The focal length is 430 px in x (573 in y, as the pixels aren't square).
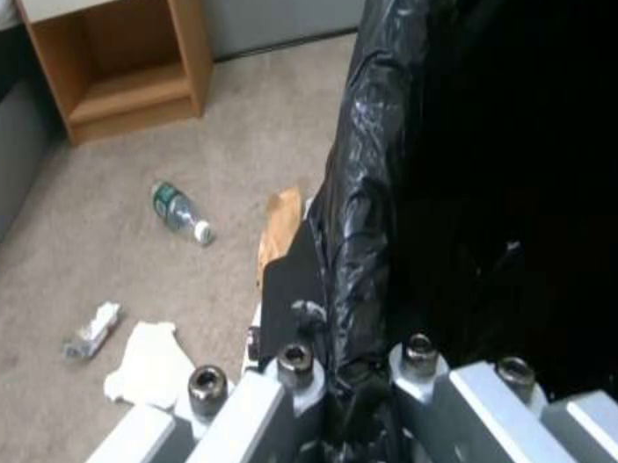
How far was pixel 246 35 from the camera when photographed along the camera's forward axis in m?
1.38

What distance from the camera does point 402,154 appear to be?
118 millimetres

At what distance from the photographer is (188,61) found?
112.8 cm

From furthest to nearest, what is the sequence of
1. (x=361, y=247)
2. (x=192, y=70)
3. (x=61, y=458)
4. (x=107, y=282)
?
(x=192, y=70) → (x=107, y=282) → (x=61, y=458) → (x=361, y=247)

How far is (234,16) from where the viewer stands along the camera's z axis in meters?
1.35

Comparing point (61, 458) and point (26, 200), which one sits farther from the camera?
point (26, 200)

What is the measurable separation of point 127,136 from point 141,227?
0.37 m

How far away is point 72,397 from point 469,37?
2.279 ft

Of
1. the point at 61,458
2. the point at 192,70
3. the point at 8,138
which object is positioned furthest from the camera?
the point at 192,70

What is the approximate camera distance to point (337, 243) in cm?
11.3

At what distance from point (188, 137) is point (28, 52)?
44.3 cm

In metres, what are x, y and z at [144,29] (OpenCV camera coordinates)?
(-0.509, -0.469, 1.303)

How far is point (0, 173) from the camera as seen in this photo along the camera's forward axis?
36.64 inches

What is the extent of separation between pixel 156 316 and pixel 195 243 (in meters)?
0.15

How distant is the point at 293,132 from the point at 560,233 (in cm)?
88.4

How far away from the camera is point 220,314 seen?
71.3cm

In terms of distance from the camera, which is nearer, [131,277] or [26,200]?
[131,277]

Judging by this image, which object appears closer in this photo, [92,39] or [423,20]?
[423,20]

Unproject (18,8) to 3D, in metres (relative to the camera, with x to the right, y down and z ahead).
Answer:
(-0.704, -0.407, 0.987)

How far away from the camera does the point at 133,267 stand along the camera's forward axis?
32.15 inches

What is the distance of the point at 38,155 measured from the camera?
109.2cm

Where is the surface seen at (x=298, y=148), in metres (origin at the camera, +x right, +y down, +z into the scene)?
(-0.027, -0.145, 1.013)

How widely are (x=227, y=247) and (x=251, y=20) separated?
2.446 feet
